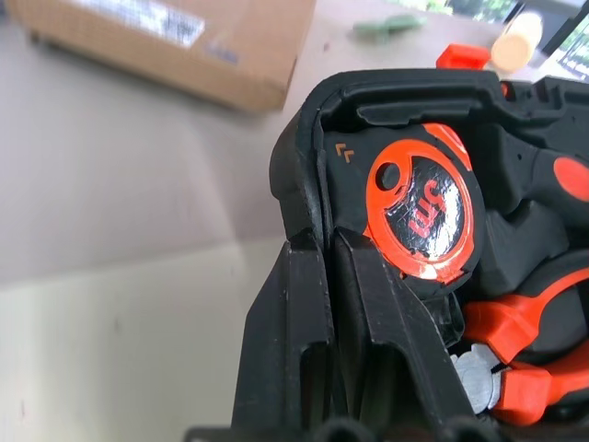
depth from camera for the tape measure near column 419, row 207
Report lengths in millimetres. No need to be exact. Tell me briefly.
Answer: Somewhere near 120 mm.
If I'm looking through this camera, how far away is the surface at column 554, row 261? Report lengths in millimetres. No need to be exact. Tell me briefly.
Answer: 139 mm from the camera.
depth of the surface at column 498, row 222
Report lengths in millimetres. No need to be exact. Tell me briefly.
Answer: Depth: 129 mm.
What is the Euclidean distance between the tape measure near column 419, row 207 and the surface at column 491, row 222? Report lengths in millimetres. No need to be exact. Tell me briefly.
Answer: Roughly 31 mm in a straight line.
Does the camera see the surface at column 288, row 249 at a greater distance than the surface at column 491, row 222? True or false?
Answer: False
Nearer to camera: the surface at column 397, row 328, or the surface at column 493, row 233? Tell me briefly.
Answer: The nearer one is the surface at column 397, row 328.
